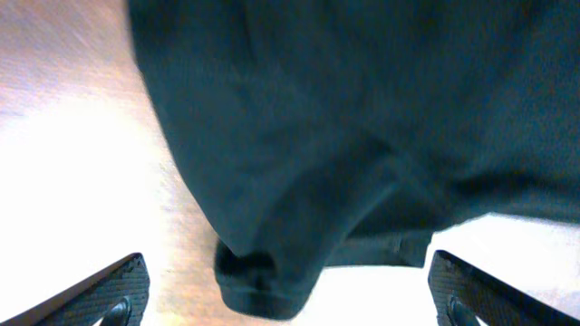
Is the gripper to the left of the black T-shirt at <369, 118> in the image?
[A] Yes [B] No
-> A
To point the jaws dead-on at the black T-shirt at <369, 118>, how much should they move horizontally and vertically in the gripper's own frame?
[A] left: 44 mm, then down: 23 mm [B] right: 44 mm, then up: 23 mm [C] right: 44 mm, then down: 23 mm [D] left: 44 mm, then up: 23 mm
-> B
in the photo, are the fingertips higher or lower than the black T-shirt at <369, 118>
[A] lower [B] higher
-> A
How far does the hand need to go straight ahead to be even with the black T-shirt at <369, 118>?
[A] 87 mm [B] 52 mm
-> A
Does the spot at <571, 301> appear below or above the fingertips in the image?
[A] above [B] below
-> B
